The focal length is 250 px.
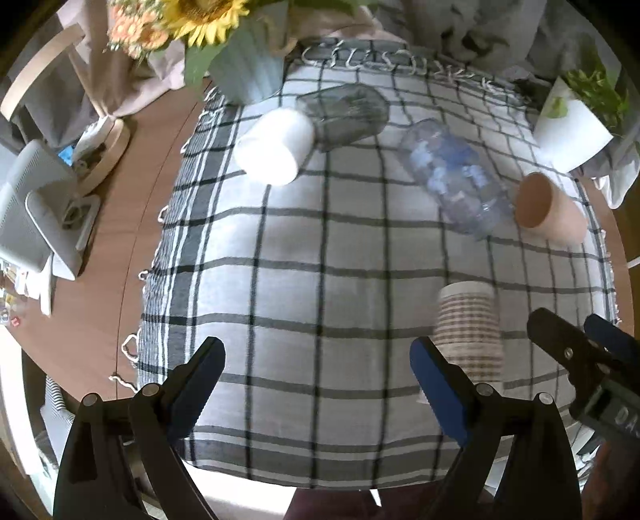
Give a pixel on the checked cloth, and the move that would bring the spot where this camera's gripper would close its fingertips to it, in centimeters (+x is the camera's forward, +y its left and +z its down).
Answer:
[320,248], offset (9.8, -0.4, -5.6)

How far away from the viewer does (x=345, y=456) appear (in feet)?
0.566

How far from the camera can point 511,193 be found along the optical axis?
0.241 metres

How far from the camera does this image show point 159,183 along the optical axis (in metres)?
0.272

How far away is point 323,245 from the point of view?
229 millimetres

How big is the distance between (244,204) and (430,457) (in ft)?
1.041

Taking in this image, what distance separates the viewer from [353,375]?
0.195 m

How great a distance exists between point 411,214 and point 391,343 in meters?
0.130

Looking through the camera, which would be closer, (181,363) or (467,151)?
(467,151)

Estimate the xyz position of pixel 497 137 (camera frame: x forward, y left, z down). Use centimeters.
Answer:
(27.2, -29.1, -21.6)

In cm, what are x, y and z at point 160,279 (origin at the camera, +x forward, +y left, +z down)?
(22.7, 16.9, 0.9)

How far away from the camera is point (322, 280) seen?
22.0 cm

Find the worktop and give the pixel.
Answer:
[104, 280]

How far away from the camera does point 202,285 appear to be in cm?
22.3

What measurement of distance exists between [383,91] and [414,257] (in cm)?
28.0

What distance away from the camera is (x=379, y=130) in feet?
0.879

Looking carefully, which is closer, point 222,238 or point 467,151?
point 467,151

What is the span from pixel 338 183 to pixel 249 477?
31.5 centimetres

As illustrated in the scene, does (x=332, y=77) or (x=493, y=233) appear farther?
(x=332, y=77)
